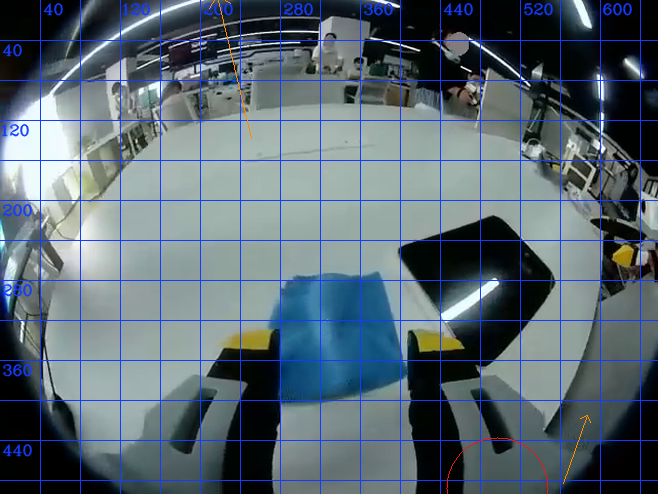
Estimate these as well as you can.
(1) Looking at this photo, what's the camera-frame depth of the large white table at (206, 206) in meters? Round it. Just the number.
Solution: 0.29
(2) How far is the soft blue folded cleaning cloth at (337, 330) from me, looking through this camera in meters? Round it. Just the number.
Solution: 0.16
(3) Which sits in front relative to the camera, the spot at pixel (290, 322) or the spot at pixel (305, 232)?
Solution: spot at pixel (290, 322)
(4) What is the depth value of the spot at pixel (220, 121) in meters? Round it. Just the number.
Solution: 0.75
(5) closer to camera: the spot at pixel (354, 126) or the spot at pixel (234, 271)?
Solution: spot at pixel (234, 271)
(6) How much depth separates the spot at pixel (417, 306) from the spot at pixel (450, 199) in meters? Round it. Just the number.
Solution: 0.14
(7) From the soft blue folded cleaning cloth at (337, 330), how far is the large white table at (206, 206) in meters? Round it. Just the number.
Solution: 0.28
